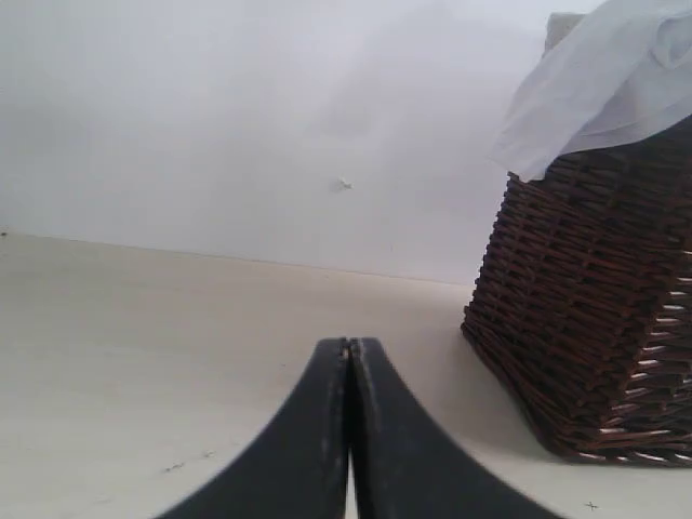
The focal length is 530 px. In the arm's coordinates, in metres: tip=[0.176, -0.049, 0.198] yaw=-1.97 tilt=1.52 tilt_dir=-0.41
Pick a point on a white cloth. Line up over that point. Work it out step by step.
White cloth: at (613, 85)
Spot straight below the gripper: below the image
Gap right in the image: about 0.173 m
Gap up in the image: about 0.284 m
Image right, in the arm's axes = (cos(yaw), sin(yaw)) = (cos(-1.97), sin(-1.97)) = (-0.389, -0.921)
Image up, in the arm's axes = (-sin(yaw), cos(yaw)) = (0.921, -0.389)
Move = gap right * image right + gap up * image up = 0.173 * (-0.389, -0.921) + 0.284 * (0.921, -0.389) = (0.194, -0.270) m
New position = tip + move = (0.176, -0.049) + (0.194, -0.270) = (0.370, -0.319) m
Distance to move = sqrt(0.194^2 + (-0.270)^2) = 0.332 m
Already lined up (within 0.02 m)? 0.332 >= 0.02, so no
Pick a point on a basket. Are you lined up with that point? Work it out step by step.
Basket: at (577, 319)
Spot straight below the gripper: below the image
Gap right in the image: about 0.234 m
Gap up in the image: about 0.299 m
Image right, in the arm's axes = (cos(yaw), sin(yaw)) = (cos(-1.97), sin(-1.97)) = (-0.389, -0.921)
Image up, in the arm's axes = (-sin(yaw), cos(yaw)) = (0.921, -0.389)
Move = gap right * image right + gap up * image up = 0.234 * (-0.389, -0.921) + 0.299 * (0.921, -0.389) = (0.184, -0.332) m
New position = tip + move = (0.176, -0.049) + (0.184, -0.332) = (0.360, -0.381) m
Distance to move = sqrt(0.184^2 + (-0.332)^2) = 0.380 m
Lined up (within 0.02 m)? 0.380 >= 0.02, so no
